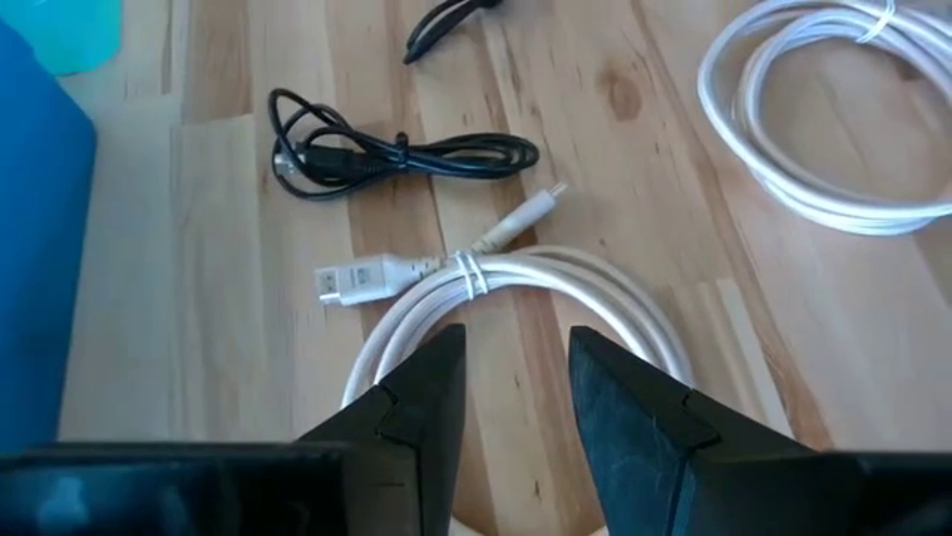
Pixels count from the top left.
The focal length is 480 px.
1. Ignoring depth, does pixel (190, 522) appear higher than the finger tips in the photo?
no
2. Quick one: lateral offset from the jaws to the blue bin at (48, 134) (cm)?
20.7 centimeters left
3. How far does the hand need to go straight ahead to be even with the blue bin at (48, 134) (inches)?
5.0 inches
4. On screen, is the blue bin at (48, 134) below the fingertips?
no
